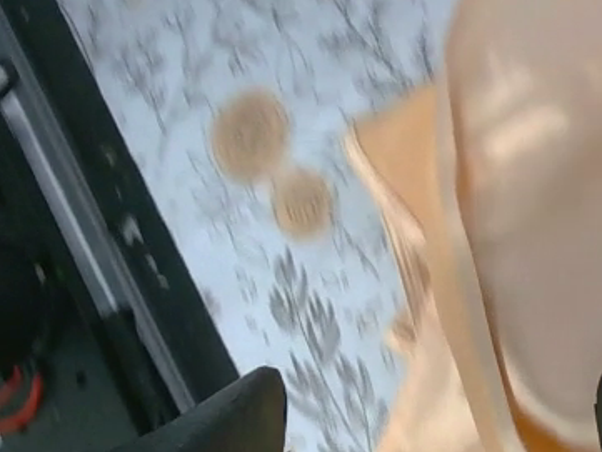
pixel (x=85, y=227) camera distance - 361 millimetres
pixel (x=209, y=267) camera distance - 324 millimetres
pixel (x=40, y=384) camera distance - 349 millimetres
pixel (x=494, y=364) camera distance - 204 millimetres
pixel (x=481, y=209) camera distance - 224 millimetres
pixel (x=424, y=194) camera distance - 260 millimetres
